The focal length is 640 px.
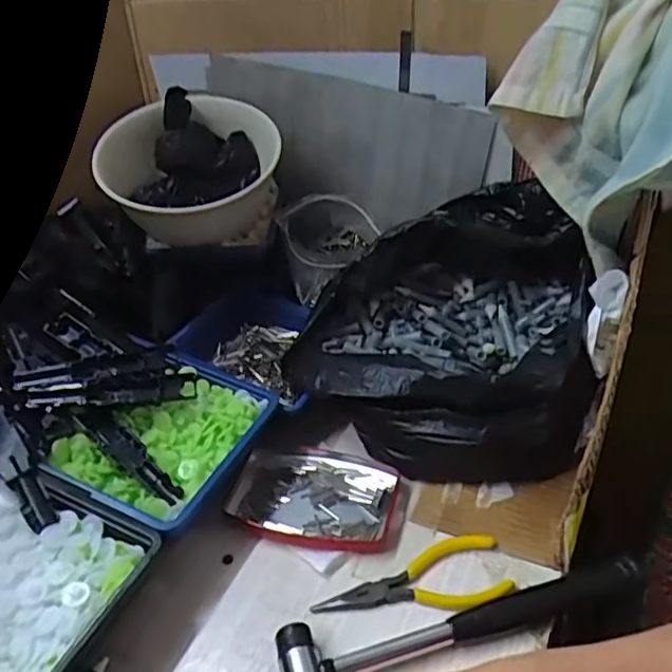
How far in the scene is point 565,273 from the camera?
0.548m

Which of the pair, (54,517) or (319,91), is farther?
(319,91)

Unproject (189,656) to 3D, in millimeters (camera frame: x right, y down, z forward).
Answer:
(-90, 198, 396)

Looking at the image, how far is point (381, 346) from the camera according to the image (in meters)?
0.555

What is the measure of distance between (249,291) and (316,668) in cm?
35.4

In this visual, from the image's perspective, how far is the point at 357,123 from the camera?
61.5cm

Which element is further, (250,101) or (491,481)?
(250,101)

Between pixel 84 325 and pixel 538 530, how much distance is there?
38.9 centimetres

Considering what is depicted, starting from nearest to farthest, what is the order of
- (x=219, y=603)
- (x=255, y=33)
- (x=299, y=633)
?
1. (x=299, y=633)
2. (x=219, y=603)
3. (x=255, y=33)

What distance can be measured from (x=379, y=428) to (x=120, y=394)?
7.83 inches

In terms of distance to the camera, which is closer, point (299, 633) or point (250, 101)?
point (299, 633)

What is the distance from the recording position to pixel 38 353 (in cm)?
51.3

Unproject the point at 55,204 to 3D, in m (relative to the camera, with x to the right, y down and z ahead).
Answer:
(-0.315, -0.148, 0.719)

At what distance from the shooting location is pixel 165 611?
426 millimetres

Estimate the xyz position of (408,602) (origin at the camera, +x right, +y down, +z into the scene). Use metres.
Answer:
(0.047, 0.171, 0.412)

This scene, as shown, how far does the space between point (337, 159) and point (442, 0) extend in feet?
0.570

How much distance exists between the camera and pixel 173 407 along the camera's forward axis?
0.497 m

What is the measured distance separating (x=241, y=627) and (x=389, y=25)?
542 mm

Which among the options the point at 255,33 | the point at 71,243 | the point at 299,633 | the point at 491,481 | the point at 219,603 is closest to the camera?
the point at 299,633

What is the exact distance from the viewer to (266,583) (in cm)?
43.8

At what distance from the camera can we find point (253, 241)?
0.614 m

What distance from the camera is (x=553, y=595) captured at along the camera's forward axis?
40.2 cm

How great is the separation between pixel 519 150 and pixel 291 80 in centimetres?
22.0
